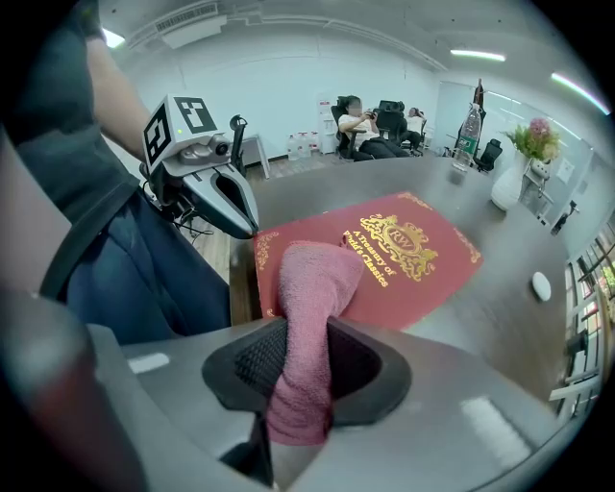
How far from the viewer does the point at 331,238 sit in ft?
0.562

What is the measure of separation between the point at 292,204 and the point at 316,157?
307.6 cm

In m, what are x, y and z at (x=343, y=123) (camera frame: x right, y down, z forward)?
(0.433, -1.447, 1.374)

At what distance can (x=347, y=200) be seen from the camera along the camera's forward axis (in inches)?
11.84

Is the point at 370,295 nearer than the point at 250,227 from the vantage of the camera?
Yes

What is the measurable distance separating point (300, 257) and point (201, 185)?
0.438ft

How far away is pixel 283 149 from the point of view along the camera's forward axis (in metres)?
2.672

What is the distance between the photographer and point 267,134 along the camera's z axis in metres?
2.372

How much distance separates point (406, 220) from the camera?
0.177m

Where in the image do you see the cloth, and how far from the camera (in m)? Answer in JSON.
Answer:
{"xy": [306, 316], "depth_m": 0.095}

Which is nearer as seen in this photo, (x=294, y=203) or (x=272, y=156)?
(x=294, y=203)

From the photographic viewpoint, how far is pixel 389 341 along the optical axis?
6.1cm

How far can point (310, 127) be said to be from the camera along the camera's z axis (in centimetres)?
249.6

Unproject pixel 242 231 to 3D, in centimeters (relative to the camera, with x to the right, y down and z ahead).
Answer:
(-7.6, -1.8, 16.3)

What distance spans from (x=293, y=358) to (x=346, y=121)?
81.09 inches

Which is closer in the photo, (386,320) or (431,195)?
(386,320)

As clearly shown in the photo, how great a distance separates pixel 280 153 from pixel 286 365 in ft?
11.007

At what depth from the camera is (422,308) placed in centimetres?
10.1

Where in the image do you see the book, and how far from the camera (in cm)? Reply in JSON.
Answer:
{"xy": [412, 251], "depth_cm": 14.4}
